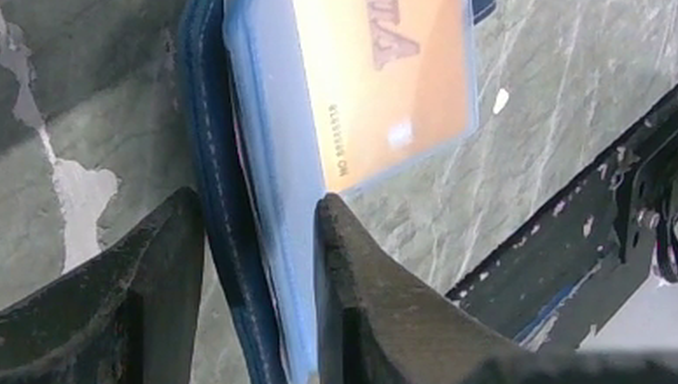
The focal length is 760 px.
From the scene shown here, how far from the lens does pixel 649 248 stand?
0.474 metres

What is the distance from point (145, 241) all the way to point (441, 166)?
18.8 cm

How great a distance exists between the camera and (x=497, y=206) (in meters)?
0.330

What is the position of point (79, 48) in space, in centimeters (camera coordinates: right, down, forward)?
(-5.8, -3.2, 16.2)

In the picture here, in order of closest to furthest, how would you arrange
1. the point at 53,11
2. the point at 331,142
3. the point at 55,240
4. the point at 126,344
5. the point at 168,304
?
1. the point at 126,344
2. the point at 168,304
3. the point at 53,11
4. the point at 55,240
5. the point at 331,142

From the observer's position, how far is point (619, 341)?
1.659 feet

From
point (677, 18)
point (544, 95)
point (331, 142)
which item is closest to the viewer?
point (331, 142)

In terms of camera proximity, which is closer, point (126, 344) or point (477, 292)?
point (126, 344)

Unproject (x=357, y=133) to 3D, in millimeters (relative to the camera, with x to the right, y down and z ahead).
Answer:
(5, -18, 223)

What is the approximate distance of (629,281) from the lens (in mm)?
474

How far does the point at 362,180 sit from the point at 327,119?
0.028m

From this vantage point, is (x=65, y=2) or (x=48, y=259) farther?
(x=48, y=259)

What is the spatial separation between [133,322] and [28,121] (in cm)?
9.1

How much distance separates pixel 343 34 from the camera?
0.668ft

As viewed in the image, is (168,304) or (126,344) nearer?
(126,344)

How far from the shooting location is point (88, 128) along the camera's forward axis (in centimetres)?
17.2

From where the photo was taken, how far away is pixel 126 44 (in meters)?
0.170

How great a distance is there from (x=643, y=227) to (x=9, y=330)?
416mm

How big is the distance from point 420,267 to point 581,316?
16.8 cm

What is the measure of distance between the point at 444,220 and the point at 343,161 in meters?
0.088

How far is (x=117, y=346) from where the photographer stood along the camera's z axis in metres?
0.079

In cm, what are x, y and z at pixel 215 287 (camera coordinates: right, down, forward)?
(-3.7, 2.8, 22.5)

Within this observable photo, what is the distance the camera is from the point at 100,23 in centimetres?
16.4
